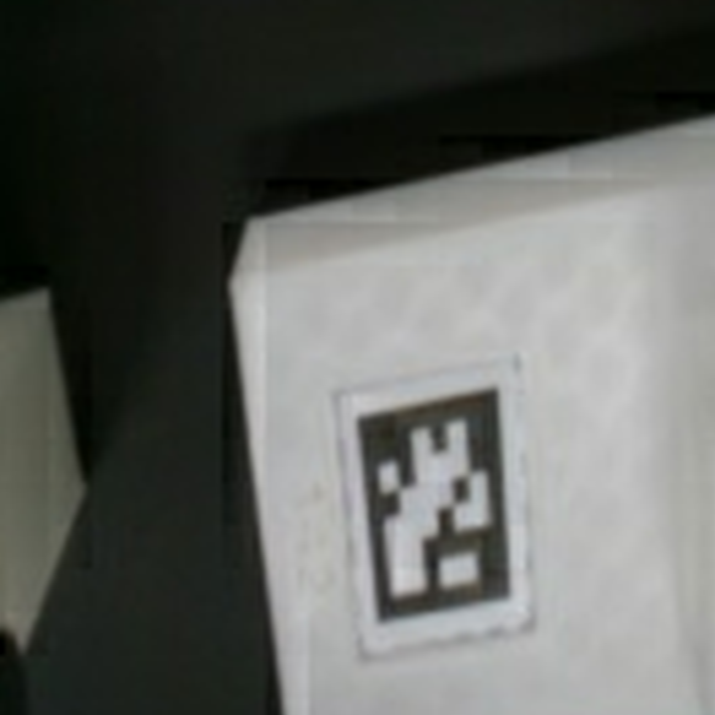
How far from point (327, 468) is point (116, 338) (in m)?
0.04

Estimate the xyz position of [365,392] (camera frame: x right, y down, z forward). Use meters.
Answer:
(0.001, 0.003, 0.118)

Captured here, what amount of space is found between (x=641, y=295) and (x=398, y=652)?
46 millimetres

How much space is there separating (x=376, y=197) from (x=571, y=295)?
2.9 centimetres

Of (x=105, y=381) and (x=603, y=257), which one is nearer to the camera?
(x=603, y=257)

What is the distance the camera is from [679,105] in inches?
4.59

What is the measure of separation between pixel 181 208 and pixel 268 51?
0.063ft

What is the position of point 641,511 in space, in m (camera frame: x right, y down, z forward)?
(0.040, 0.012, 0.119)

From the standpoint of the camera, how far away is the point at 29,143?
126 millimetres

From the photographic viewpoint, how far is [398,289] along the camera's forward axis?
114 mm

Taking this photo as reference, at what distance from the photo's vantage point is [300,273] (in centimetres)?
11.5

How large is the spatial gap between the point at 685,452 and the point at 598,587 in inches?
0.73

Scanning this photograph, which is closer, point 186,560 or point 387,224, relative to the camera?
point 387,224

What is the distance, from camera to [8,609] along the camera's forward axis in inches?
4.57

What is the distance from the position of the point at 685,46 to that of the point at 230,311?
0.07 meters

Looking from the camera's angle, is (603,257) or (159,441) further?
(159,441)

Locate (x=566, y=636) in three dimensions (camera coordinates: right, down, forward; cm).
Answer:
(3.0, 2.3, 12.5)

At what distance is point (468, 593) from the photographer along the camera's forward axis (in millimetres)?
125

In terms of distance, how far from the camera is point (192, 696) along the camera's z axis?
0.488 feet

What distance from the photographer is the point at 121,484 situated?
0.457 feet

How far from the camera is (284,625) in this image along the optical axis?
128 mm
